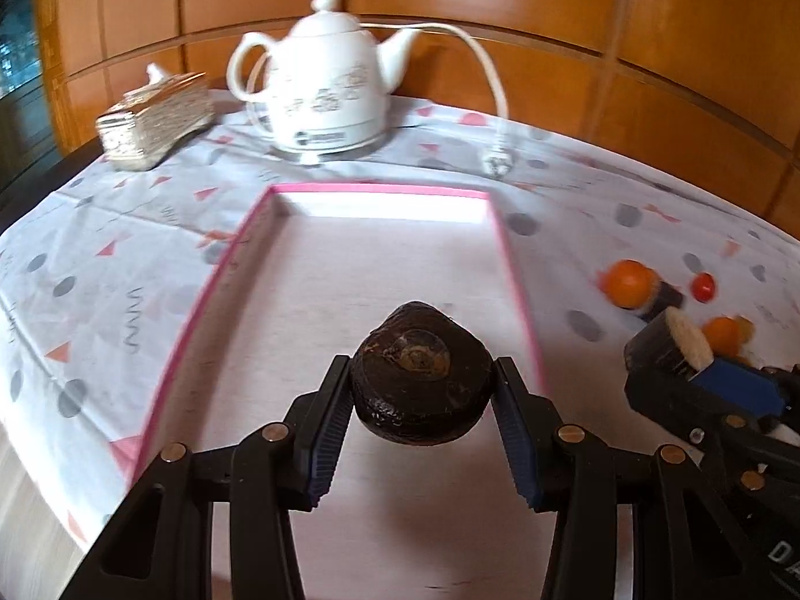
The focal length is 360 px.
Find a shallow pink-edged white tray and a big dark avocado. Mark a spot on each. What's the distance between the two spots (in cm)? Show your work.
Shallow pink-edged white tray: pixel (413, 528), depth ~ 12.7 cm
Big dark avocado: pixel (419, 372), depth ~ 10.2 cm
Offset in the image plane ~ 8.4 cm
Depth offset = 12.7 - 10.2 = 2.5 cm
Total distance = sqrt(offset in the image plane**2 + depth offset**2) = sqrt(8.4**2 + 2.5**2) = 8.8 cm
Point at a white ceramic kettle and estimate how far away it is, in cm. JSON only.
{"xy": [330, 79], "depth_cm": 32.1}
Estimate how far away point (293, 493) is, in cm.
6.2
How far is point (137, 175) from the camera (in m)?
0.360
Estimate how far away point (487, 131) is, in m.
0.440
